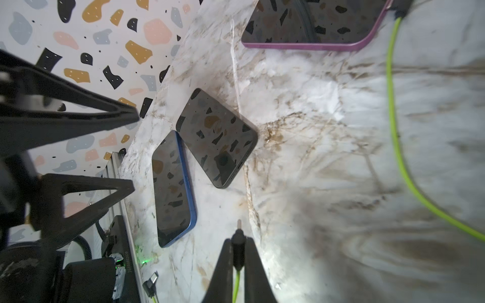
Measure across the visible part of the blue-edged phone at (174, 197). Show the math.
Physical size ≈ 14.6 cm
Edge pixels: (168, 133), (178, 238)
Size in the image = sqrt((178 - 168)^2 + (238 - 133)^2) = 105 px
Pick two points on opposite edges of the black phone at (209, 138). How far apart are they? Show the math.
Physical size ≈ 7.1 cm
Edge pixels: (195, 157), (231, 112)
Size in the image = sqrt((231 - 195)^2 + (157 - 112)^2) = 58 px
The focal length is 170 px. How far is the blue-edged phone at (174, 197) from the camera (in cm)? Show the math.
Depth = focal length * physical size / size in the image = 170 * 14.6 / 105 = 23.6 cm
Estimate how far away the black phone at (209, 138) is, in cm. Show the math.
Depth = focal length * physical size / size in the image = 170 * 7.1 / 58 = 20.8 cm
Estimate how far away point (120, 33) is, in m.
0.377
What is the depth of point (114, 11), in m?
0.357
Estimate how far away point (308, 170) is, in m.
0.135
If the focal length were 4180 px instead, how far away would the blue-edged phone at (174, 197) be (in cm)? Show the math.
Depth = focal length * physical size / size in the image = 4180 * 14.6 / 105 = 581.2 cm
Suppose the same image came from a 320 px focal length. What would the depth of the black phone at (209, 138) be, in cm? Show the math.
Depth = focal length * physical size / size in the image = 320 * 7.1 / 58 = 39.2 cm
